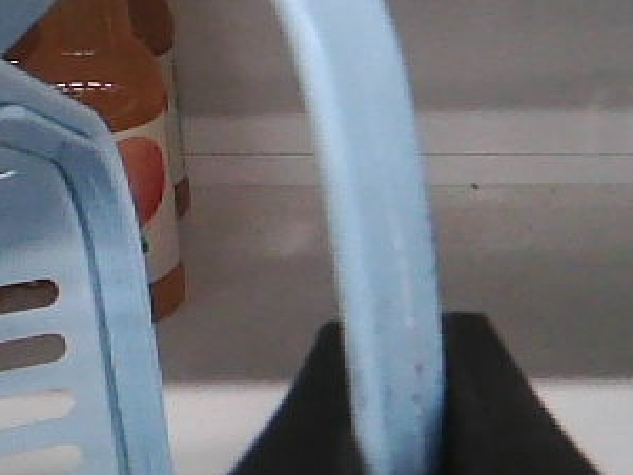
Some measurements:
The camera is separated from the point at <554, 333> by 20.0 in.
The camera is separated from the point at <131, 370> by 10.9 in.
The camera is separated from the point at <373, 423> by 3.6 in.
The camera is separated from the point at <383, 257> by 3.5 in.
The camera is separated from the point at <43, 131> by 8.7 in.
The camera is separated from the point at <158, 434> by 11.2 in.
